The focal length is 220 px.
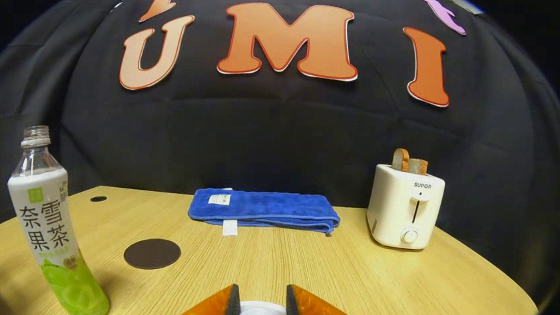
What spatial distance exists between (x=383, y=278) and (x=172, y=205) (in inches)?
21.95

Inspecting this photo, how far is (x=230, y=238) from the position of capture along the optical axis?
1.250 feet

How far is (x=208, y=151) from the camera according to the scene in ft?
1.998

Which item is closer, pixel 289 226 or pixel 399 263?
pixel 399 263

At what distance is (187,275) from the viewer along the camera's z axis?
0.766ft

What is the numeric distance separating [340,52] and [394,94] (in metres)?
0.208

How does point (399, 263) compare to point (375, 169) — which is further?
point (375, 169)

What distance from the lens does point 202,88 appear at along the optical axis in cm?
57.9

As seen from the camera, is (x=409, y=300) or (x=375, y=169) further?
(x=375, y=169)

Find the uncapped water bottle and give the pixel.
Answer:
[52,230]

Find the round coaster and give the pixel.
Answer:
(152,252)

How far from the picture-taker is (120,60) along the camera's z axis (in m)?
0.583

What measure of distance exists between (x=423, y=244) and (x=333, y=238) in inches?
8.06

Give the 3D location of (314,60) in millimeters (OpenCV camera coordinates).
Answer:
(103, -317, 551)

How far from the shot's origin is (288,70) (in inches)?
22.25

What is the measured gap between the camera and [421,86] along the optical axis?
1.811 feet

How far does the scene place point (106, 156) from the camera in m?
0.612

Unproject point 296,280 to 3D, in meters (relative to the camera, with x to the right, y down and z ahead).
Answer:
(0.028, 0.194, 0.257)

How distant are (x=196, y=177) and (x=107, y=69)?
665 millimetres
